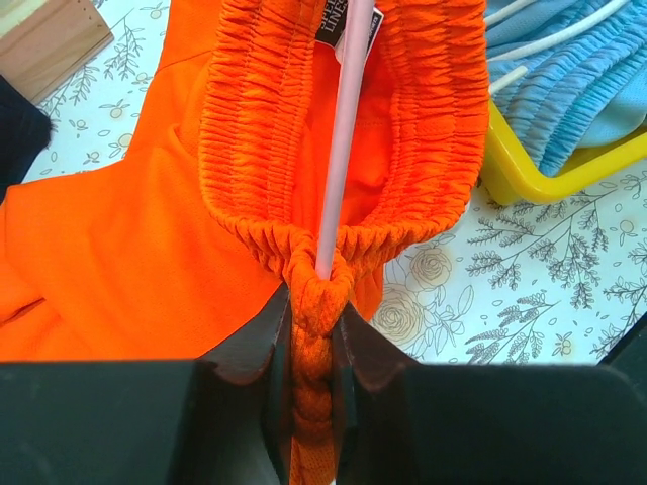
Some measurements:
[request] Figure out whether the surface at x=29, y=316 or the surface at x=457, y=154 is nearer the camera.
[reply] surface at x=457, y=154
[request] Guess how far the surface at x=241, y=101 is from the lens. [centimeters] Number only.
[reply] 15.7
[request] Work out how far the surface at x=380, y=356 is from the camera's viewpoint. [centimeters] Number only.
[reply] 8.1
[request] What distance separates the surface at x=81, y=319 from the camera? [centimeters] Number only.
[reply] 21.4
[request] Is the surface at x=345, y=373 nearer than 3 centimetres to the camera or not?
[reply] No.
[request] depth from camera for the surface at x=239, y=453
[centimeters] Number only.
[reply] 5.3
